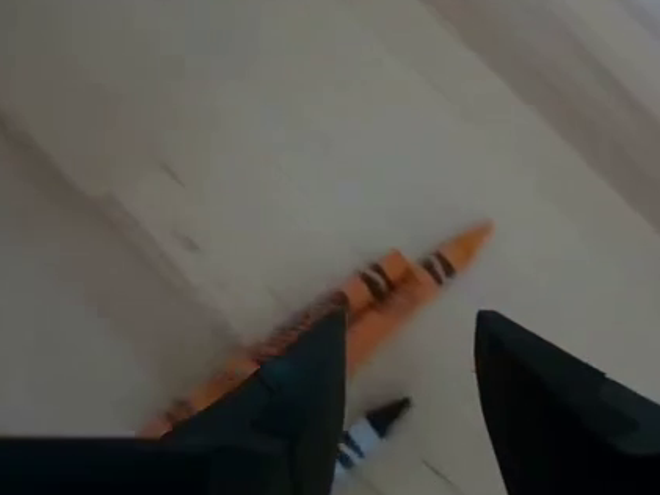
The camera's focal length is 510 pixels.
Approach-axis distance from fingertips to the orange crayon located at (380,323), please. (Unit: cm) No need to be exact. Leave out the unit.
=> 3
